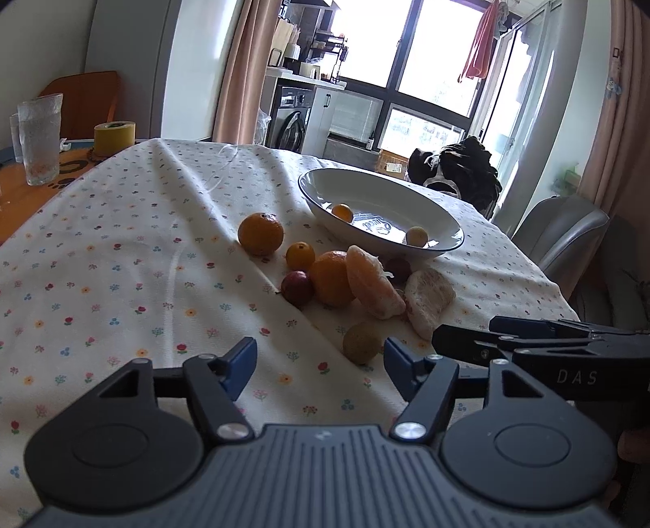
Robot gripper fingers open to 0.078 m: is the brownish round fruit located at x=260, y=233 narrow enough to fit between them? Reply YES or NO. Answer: YES
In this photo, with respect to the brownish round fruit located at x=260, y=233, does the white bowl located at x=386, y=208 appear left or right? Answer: right
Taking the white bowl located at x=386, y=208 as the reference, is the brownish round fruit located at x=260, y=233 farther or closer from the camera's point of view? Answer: closer
